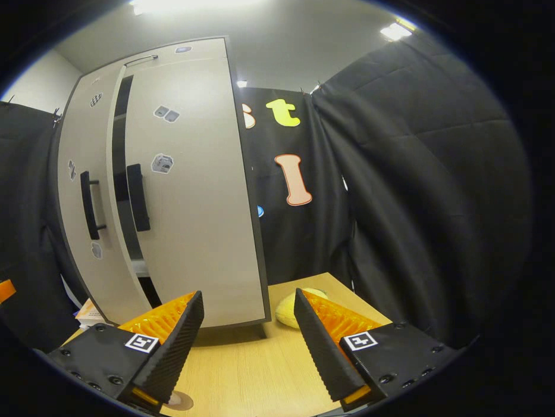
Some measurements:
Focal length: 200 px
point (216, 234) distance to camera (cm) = 34.7
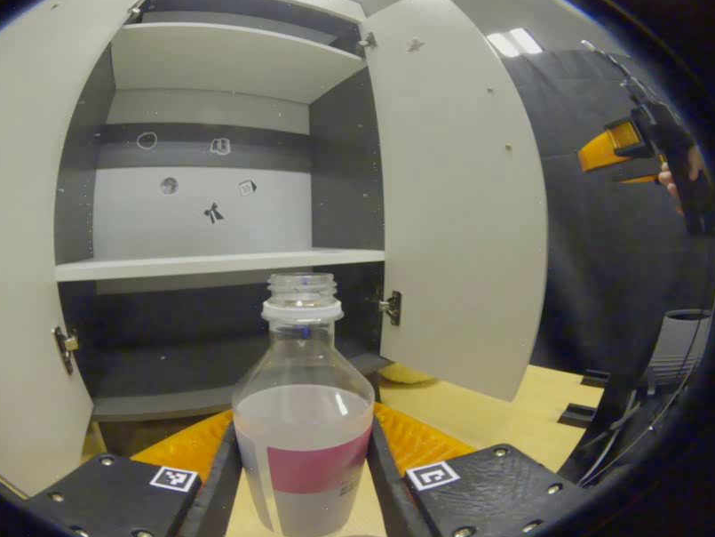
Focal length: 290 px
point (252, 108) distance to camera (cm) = 55.9
